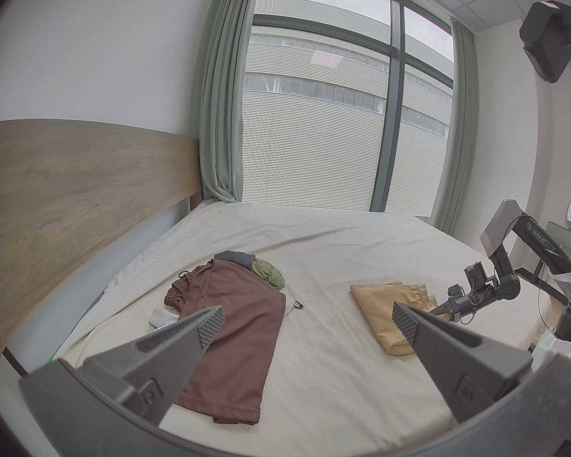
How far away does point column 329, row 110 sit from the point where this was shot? Approx. 4.4 ft.
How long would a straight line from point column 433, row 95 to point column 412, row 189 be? Approx. 3.6 ft.
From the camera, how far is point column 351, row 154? Approx. 5.0 ft.
